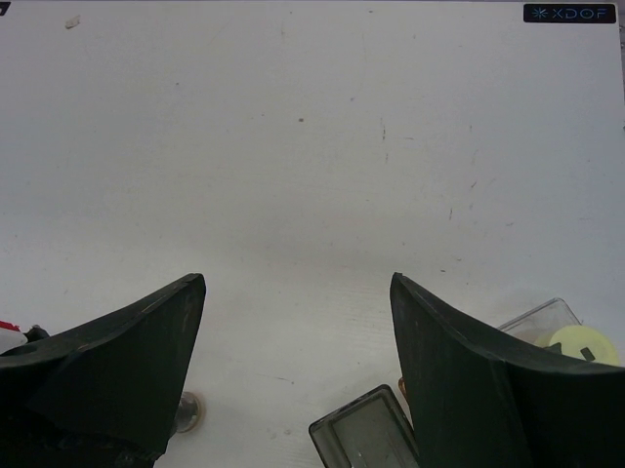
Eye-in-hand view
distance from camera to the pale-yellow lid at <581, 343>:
28 centimetres
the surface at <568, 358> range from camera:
8 centimetres
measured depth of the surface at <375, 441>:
35 centimetres
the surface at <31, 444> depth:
6 centimetres
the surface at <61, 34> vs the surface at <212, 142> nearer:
the surface at <212, 142>
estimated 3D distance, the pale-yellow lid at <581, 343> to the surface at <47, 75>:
80 centimetres
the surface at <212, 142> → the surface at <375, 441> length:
41 centimetres
